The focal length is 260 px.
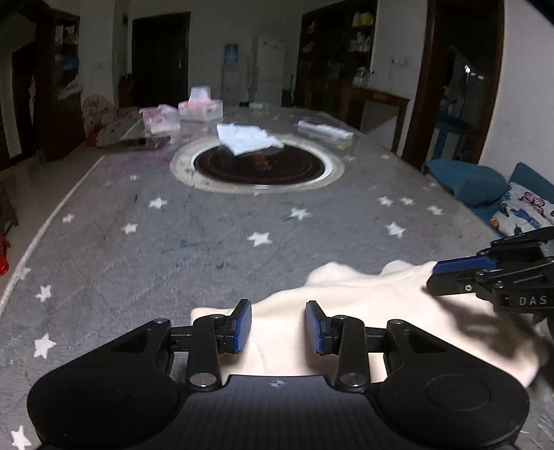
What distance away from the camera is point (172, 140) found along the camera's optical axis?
53.1cm

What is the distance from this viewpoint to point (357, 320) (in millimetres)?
102

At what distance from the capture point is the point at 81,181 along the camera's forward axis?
0.36 metres

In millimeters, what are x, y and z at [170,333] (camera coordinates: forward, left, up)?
(91, 43, -36)

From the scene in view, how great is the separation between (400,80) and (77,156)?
385.1cm

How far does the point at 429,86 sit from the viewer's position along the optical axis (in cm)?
176.8

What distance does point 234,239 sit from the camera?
0.849 ft

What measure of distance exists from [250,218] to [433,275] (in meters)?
0.20

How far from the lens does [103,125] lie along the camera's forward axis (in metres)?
2.60

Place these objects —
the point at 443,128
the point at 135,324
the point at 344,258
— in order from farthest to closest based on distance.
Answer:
1. the point at 443,128
2. the point at 344,258
3. the point at 135,324

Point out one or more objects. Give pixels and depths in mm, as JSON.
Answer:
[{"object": "round dark hotplate", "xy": [258, 166], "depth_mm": 430}, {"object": "folded white cloth", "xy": [248, 138], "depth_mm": 533}, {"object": "cream garment", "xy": [346, 304], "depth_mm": 175}, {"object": "blue sofa", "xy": [467, 183], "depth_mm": 986}, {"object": "grey star-print tablecloth", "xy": [208, 242], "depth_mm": 252}]

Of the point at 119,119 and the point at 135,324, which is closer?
the point at 135,324

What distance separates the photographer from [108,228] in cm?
25.9

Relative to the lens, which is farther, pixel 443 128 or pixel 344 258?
pixel 443 128

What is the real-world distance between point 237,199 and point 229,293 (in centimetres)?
15.5

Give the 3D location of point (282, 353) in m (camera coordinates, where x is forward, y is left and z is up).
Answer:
(0.144, -0.002, -0.066)

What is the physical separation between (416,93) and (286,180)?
2.39m

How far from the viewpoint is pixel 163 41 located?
3.11 meters
